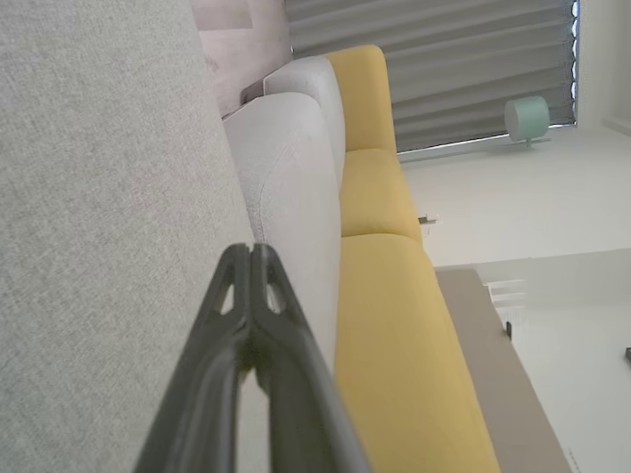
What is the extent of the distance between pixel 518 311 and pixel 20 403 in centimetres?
221.2

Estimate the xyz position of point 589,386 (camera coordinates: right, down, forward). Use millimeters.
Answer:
(979, 539, 1721)

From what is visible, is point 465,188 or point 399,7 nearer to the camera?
point 465,188

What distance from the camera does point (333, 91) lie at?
2.281 meters

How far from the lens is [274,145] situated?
2.801 feet

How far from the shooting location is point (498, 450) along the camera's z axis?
1214 mm

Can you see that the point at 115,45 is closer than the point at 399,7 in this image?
Yes

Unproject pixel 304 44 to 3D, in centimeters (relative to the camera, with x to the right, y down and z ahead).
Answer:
(-8.7, -149.9, 336.7)

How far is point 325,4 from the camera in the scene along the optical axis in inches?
127.47

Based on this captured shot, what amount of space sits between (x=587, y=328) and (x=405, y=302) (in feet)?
3.615

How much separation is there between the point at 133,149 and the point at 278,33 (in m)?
2.910

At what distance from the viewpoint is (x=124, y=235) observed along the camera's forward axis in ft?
0.644

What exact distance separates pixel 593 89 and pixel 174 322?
3964 mm

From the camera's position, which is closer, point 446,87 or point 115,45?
point 115,45

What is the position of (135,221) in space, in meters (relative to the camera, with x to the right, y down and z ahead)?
(-0.090, -0.008, 0.207)

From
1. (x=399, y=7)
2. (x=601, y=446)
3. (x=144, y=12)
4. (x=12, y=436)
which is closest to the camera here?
(x=12, y=436)

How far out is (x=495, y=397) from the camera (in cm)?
137.5

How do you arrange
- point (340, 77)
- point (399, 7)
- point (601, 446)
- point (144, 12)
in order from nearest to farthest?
1. point (144, 12)
2. point (601, 446)
3. point (340, 77)
4. point (399, 7)

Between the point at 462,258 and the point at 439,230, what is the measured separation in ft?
1.005

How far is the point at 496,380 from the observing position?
1.437 meters

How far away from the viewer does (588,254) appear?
1.972m

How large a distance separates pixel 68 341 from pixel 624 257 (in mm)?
2269

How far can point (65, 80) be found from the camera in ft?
0.547
